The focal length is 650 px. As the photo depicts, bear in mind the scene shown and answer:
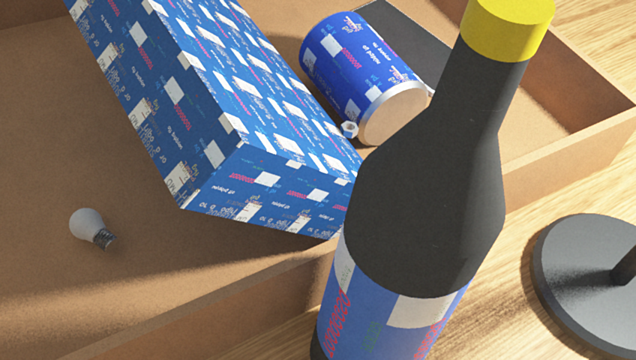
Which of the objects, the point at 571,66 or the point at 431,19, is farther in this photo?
the point at 431,19

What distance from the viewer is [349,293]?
35.2cm

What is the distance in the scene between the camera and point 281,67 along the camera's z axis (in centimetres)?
55.9

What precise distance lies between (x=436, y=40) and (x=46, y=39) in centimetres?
39.2

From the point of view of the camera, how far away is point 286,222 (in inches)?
17.43

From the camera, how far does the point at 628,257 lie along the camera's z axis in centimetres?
49.1

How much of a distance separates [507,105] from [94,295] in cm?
33.0

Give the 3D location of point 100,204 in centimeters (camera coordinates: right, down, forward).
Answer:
(-17.2, 1.9, 51.2)

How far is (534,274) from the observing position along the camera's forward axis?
1.680 feet

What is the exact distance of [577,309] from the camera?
1.608ft

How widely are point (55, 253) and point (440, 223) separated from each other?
0.316 meters

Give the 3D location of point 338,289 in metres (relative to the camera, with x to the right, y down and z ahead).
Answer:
(0.012, 0.061, 0.364)

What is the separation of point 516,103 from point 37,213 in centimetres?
45.5

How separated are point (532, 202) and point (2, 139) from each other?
0.456 m

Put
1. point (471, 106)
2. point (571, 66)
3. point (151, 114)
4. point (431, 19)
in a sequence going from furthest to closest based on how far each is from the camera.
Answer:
point (431, 19) → point (571, 66) → point (151, 114) → point (471, 106)

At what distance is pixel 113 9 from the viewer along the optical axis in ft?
1.426

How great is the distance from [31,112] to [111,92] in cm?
7.0

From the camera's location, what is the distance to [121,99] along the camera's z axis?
413 millimetres

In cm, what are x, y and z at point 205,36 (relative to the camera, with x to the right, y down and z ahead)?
(-7.9, -10.0, 45.2)

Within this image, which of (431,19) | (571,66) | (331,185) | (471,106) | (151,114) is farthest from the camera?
(431,19)

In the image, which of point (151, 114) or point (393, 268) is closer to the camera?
point (393, 268)

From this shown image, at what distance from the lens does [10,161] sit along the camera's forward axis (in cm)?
52.7

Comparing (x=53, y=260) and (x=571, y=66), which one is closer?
(x=53, y=260)
